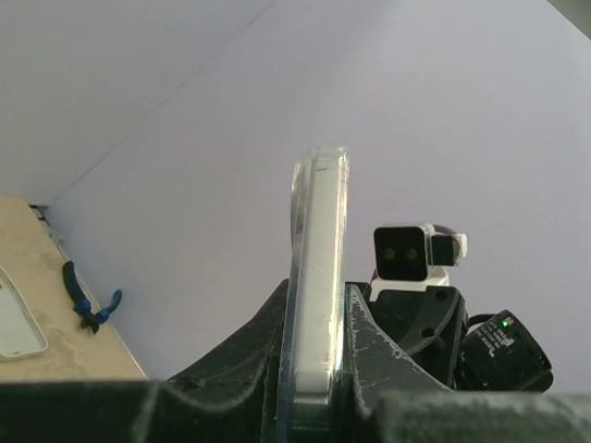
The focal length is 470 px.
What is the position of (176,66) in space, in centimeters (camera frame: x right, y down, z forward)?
(-21.1, -27.8, 86.4)

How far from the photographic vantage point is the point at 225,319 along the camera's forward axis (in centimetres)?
84.7

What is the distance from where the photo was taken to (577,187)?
27.86 inches

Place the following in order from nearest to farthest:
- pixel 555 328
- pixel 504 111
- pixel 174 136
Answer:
pixel 555 328 < pixel 504 111 < pixel 174 136

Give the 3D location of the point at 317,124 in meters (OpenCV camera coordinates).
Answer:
(0.041, -0.173, 0.838)

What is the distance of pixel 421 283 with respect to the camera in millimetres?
335

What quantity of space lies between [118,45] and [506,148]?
63.9 cm

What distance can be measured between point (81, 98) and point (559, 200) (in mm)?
791

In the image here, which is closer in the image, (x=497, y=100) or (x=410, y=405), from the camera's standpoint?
(x=410, y=405)

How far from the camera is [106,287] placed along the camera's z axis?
0.92 meters

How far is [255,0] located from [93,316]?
60.5cm

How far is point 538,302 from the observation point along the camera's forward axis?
0.71 metres

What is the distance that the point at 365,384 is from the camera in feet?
0.24

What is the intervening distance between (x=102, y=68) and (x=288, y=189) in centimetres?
35.2

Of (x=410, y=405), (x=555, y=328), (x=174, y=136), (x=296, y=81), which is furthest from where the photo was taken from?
(x=174, y=136)

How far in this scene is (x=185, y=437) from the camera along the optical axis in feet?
0.15

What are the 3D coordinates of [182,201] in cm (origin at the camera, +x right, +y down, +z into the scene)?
(-20.6, -3.6, 89.3)

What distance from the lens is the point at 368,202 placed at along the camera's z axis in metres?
0.80

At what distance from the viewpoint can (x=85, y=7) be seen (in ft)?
2.15

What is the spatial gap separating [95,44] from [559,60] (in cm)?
73.5

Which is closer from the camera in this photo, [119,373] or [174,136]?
[119,373]

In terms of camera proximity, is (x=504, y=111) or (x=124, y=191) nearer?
(x=504, y=111)

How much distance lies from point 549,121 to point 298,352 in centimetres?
79.1
